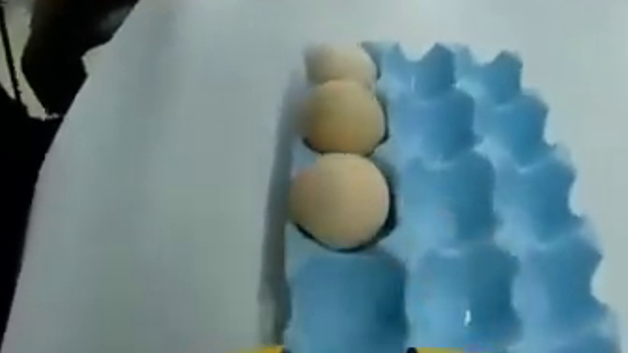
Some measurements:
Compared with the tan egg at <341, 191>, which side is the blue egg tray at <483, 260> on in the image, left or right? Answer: right
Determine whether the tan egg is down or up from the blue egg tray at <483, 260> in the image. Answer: up
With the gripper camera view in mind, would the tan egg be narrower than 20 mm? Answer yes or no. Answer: no
